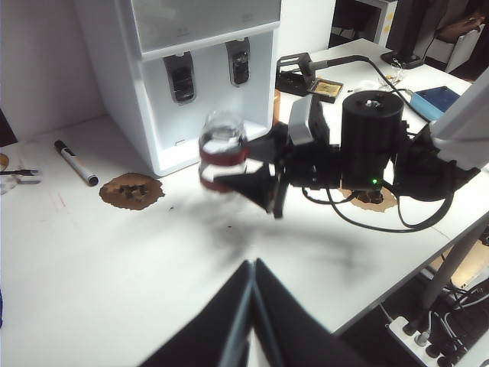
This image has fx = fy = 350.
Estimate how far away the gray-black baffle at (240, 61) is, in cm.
57.8
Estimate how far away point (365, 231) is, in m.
0.51
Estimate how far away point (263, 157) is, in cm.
46.1
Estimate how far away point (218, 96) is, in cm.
61.8
